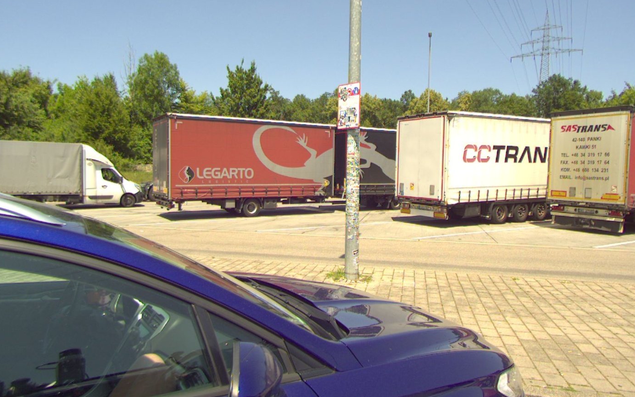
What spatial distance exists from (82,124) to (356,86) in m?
36.0

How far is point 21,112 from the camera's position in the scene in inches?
1504

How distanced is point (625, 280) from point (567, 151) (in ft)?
35.2

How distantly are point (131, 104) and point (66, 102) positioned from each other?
5804mm

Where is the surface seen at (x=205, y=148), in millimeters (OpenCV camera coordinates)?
(-4503, -1911, 17770)

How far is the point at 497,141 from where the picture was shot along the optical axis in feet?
57.7

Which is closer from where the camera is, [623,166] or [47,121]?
[623,166]

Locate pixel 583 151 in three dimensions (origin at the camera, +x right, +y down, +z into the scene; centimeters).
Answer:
(894, -154, 1572)

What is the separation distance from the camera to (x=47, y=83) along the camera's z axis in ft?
146

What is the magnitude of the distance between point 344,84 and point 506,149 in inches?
527

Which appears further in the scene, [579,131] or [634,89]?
[634,89]

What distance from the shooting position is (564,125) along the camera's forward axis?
16257mm

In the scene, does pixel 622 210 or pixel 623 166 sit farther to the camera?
pixel 622 210

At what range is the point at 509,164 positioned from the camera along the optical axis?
18.1 m

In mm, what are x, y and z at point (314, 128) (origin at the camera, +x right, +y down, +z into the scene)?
(-163, -3072, 20579)

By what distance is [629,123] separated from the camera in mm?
14819

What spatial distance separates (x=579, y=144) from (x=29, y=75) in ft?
158

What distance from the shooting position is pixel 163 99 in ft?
130

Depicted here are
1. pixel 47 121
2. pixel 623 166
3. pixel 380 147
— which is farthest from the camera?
pixel 47 121

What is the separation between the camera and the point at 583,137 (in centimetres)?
1571

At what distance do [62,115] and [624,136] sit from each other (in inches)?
1654

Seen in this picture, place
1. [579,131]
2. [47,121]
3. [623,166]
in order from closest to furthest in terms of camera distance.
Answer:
[623,166]
[579,131]
[47,121]

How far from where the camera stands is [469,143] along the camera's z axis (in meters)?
16.8
